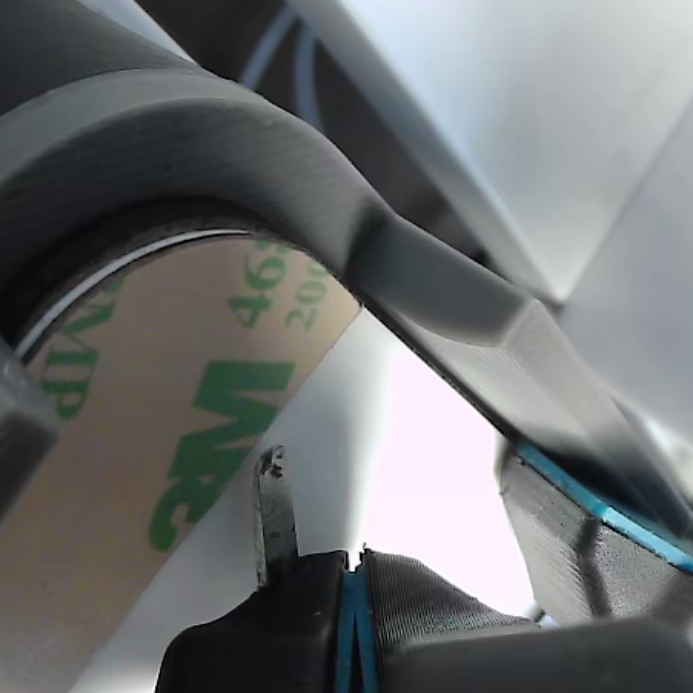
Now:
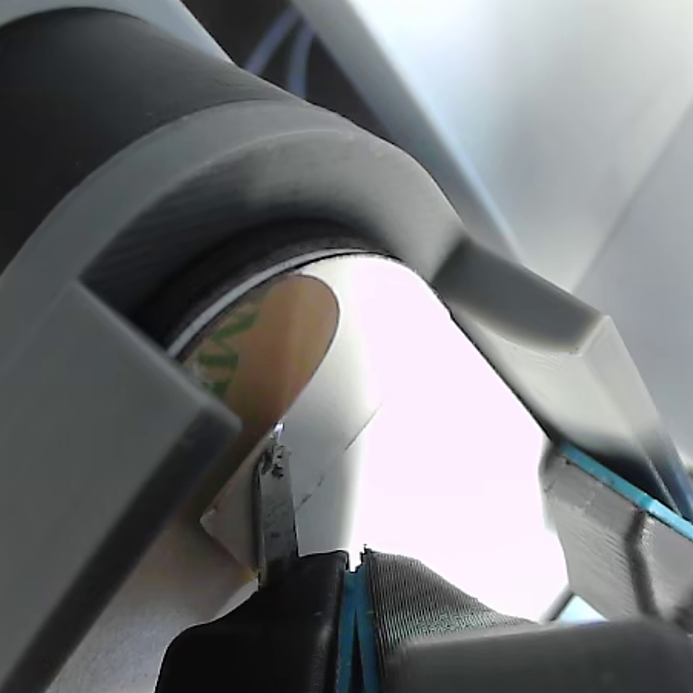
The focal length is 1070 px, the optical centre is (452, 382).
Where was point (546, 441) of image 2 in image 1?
[500, 439]
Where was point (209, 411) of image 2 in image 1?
[18, 415]
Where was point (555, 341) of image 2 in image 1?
[478, 331]
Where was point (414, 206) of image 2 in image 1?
[316, 181]
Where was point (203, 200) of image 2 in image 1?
[57, 180]
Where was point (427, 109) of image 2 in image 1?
[410, 88]
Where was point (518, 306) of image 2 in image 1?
[438, 290]
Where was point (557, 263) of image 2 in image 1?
[560, 248]
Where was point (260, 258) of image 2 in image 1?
[120, 242]
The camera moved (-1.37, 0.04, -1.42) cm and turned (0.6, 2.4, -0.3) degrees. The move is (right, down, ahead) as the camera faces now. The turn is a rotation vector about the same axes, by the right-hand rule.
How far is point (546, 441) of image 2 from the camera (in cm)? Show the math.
Match in image 1: (500, 439)
Lens distortion: small
Without the rotation = (500, 439) rotated by (-0.6, -2.4, 0.3) degrees = (455, 450)
Shift in x = 455 - 546 = -91 px
Pixels from centre = 455 - 452 = 3 px
Depth = (focal length * move right - pixels from centre * move ahead) / shift = (1070 * (-1.37) - 3 * (-1.42)) / (-91) = (-1465.9 - (-4.26)) / (-91) = -1461.64 / (-91) = 16.1 cm
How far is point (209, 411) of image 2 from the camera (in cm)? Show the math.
Match in image 1: (18, 415)
Lens distortion: too large to triangulate
Depth by eye ≈ 7.9 cm
